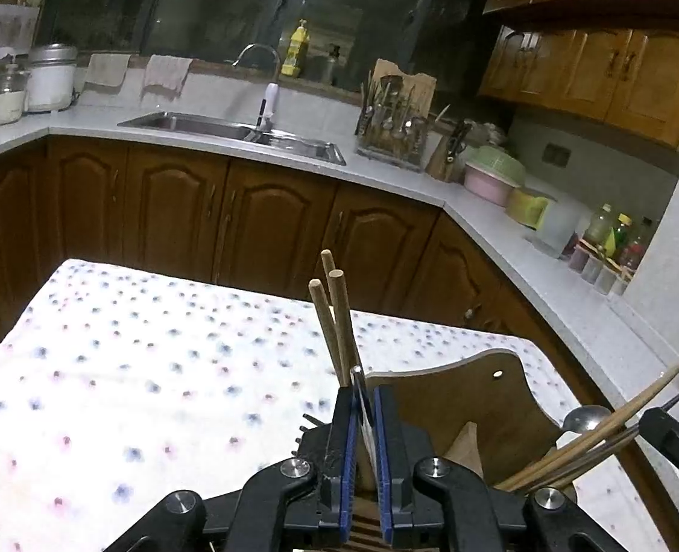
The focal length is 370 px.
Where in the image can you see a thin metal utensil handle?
[358, 376]

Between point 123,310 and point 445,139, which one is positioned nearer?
point 123,310

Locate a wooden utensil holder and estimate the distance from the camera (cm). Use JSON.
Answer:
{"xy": [474, 406], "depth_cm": 20.3}

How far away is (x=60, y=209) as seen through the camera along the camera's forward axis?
1.05 metres

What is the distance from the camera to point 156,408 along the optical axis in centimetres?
29.4

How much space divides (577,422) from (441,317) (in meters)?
0.91

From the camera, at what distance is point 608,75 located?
78.7 cm

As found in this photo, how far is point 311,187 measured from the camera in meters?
1.15

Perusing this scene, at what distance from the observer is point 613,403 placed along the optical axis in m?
0.44

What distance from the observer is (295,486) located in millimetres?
71

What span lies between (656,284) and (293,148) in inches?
46.58

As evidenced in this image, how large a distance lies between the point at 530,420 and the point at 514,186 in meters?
1.42

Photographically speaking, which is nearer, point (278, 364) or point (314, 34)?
point (278, 364)

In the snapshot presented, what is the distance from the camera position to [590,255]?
2.988 feet

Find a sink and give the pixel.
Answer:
(234,131)

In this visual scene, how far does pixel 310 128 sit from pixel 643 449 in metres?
1.58

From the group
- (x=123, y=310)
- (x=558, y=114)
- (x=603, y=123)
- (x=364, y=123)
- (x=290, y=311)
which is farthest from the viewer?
(x=364, y=123)

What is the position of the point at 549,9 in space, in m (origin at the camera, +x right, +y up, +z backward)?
(0.765, 1.032, -0.968)

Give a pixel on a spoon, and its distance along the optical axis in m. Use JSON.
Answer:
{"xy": [583, 418], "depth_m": 0.192}

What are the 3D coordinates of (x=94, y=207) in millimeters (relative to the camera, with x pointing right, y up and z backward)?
(-852, 252, -1076)

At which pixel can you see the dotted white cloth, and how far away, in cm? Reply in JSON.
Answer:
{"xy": [107, 388], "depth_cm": 29.0}

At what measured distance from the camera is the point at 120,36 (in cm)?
134.1
